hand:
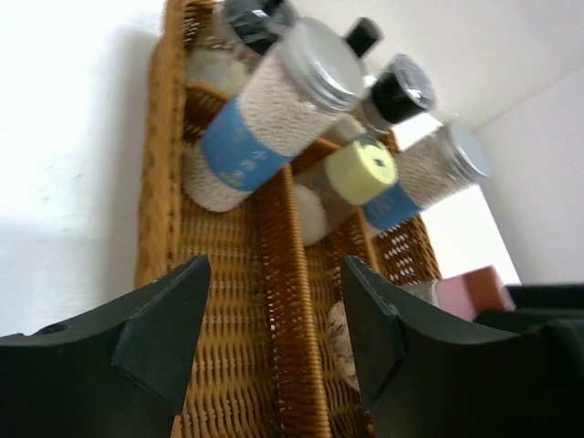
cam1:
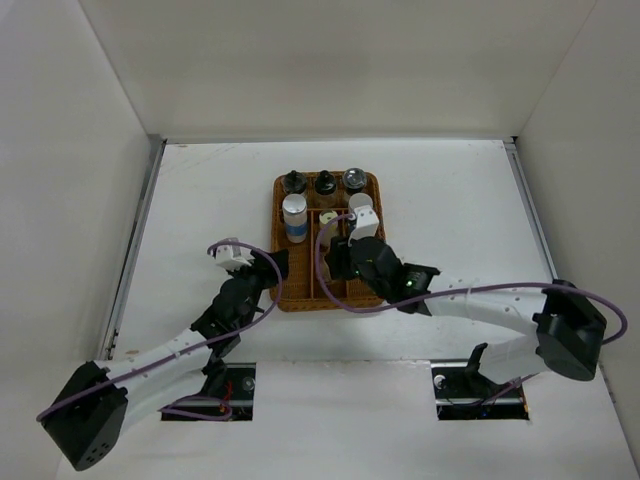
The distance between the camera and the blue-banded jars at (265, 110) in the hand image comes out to 8 in.
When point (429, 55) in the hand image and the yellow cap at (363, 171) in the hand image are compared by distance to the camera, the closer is the yellow cap at (363, 171) in the hand image.
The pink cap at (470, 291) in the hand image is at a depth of 8 in.
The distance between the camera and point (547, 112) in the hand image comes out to 30 in.
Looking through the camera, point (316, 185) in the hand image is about 11 in away.
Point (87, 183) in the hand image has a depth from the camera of 10 in.
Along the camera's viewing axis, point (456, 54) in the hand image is 27 in out.
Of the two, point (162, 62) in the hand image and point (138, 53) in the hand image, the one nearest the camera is point (162, 62) in the hand image.
